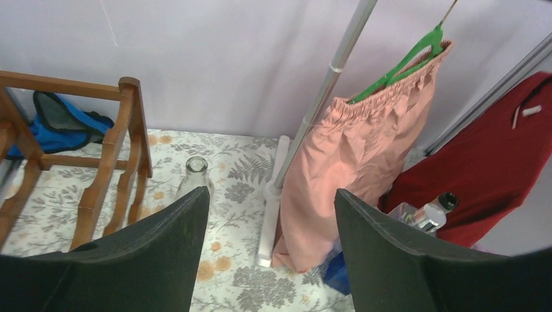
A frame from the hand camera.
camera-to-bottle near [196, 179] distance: 408 millimeters
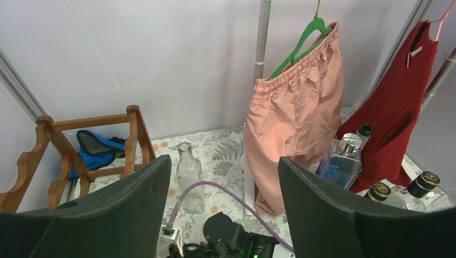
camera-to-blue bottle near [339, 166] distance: 460 millimeters
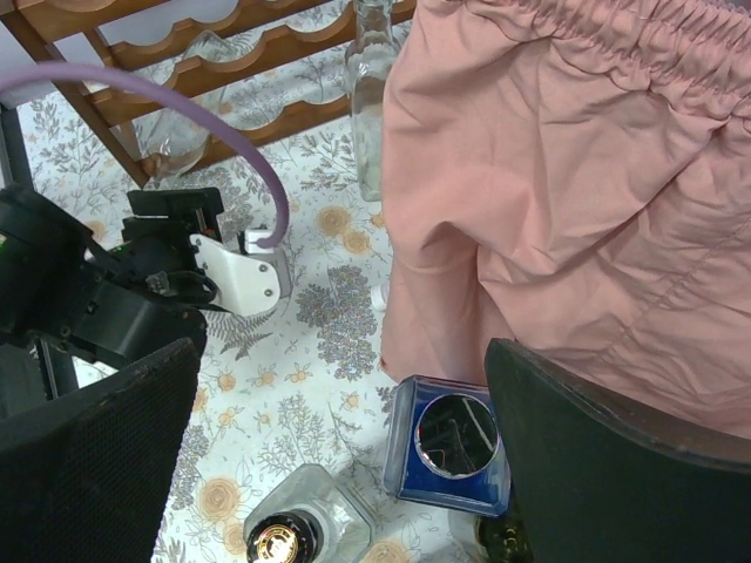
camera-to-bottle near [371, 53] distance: 436 millimeters
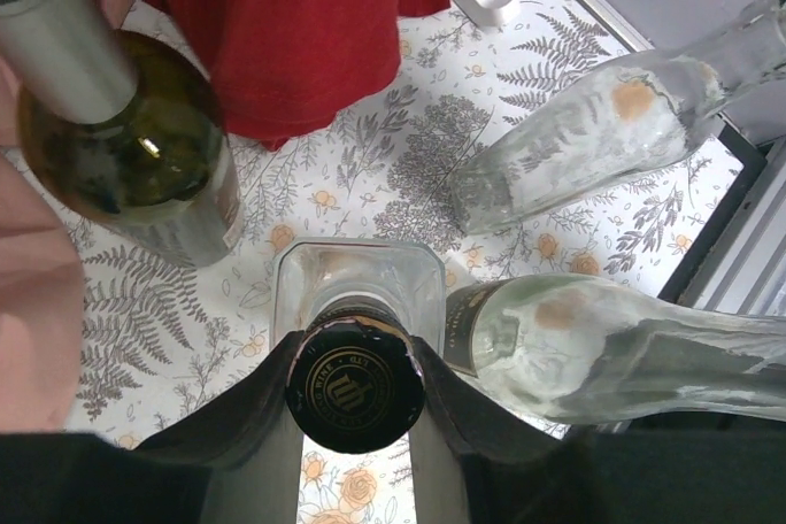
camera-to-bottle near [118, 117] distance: 153 millimeters
